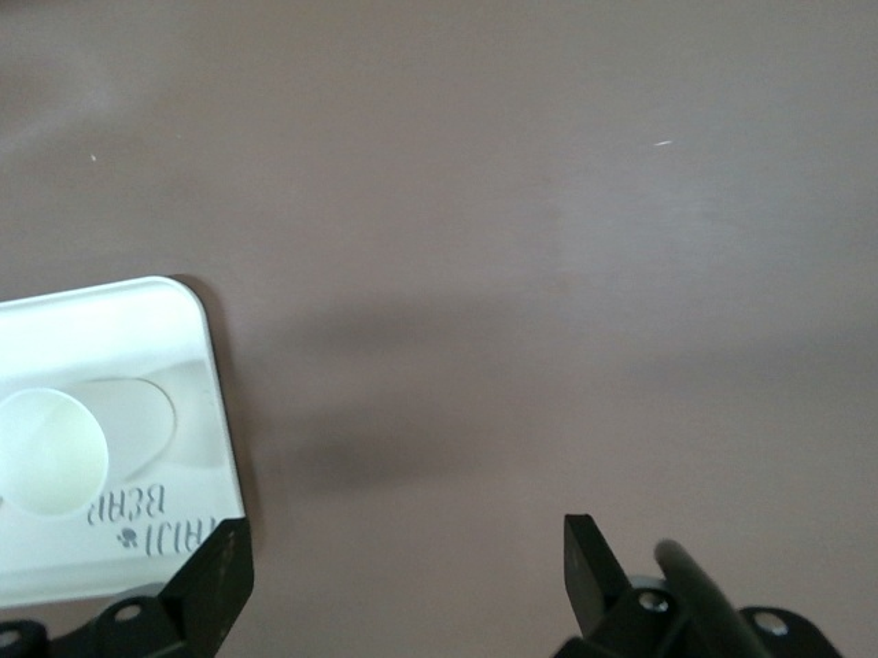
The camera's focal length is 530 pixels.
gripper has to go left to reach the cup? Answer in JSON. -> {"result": true}
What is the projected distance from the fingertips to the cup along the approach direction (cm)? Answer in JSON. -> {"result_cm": 13}
